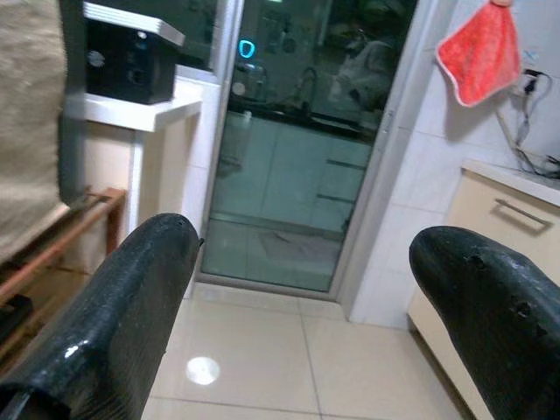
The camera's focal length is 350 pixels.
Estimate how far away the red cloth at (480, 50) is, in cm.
95.1
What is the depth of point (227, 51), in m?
1.036
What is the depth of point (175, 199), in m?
1.048
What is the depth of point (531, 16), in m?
0.953
